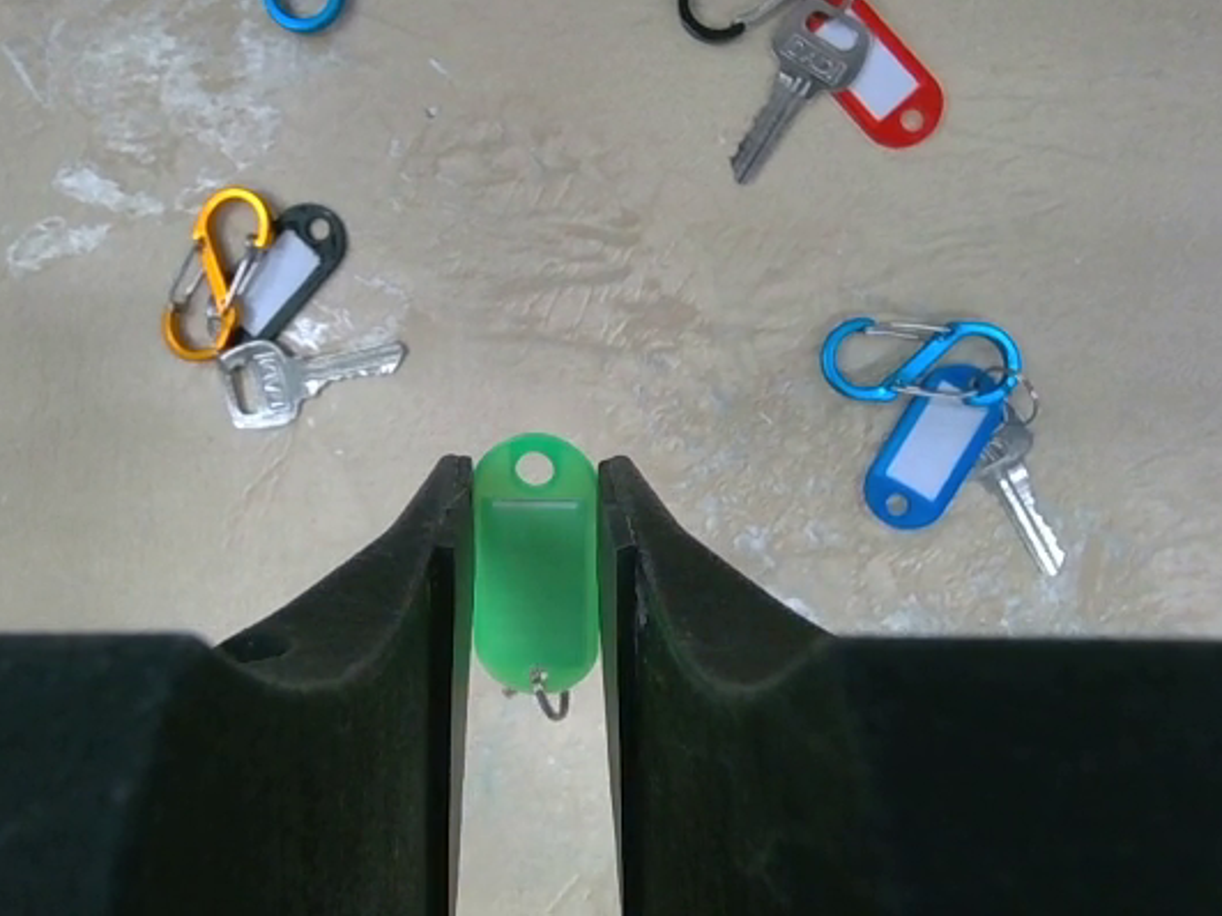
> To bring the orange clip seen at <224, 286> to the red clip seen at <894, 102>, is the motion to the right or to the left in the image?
right
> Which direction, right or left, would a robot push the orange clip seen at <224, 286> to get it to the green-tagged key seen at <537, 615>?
right
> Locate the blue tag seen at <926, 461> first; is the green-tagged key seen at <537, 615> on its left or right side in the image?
left
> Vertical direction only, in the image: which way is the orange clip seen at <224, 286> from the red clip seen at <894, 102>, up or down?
down
